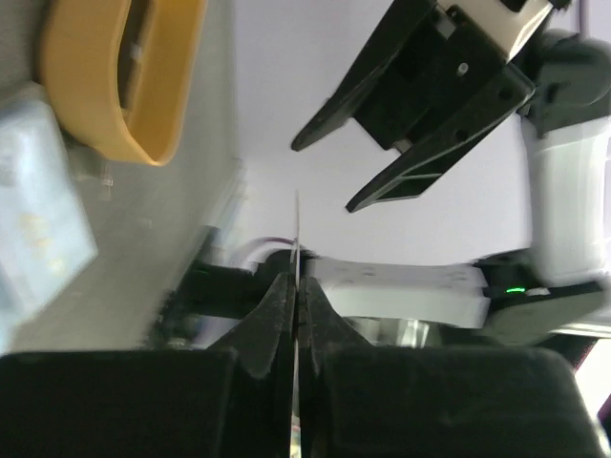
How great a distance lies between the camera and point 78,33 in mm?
213

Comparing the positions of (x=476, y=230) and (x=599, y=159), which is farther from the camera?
(x=476, y=230)

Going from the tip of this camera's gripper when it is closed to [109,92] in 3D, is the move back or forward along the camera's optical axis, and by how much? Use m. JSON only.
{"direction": "forward", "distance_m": 0.066}

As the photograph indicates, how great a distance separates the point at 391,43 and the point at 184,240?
0.951 ft

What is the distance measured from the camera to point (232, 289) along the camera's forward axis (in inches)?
19.18

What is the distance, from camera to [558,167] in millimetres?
368

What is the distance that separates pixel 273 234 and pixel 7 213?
0.66 meters

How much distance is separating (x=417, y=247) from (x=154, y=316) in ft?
1.85

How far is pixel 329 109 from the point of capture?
0.26 m

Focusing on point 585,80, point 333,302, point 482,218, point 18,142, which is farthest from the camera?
point 482,218

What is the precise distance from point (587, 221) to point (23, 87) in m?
0.46

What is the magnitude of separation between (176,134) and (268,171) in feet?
1.49

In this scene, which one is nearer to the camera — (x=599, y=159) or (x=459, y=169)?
(x=599, y=159)

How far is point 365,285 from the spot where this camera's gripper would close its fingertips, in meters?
0.32

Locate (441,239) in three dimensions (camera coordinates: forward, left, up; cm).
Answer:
(79.3, -26.1, -1.9)

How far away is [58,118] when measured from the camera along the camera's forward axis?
228 millimetres

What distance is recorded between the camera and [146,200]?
0.34 m

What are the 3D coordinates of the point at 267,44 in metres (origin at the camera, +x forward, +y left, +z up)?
(0.632, 0.058, 0.283)

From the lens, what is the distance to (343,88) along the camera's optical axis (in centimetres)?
26.5

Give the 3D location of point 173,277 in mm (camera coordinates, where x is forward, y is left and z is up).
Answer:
(418, 134, -49)

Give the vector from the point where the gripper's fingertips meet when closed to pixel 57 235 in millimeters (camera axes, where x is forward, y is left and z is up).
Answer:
(67, 128, 15)

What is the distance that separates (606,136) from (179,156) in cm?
38.4

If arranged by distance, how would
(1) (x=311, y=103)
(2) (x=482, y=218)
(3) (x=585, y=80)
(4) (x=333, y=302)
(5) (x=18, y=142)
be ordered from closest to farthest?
1. (5) (x=18, y=142)
2. (3) (x=585, y=80)
3. (4) (x=333, y=302)
4. (1) (x=311, y=103)
5. (2) (x=482, y=218)

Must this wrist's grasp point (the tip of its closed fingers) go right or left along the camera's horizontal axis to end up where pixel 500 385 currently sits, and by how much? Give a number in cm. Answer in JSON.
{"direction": "right", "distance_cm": 1.9}

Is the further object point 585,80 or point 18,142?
point 585,80

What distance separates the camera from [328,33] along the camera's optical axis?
0.62 metres

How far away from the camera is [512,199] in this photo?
73.3 centimetres
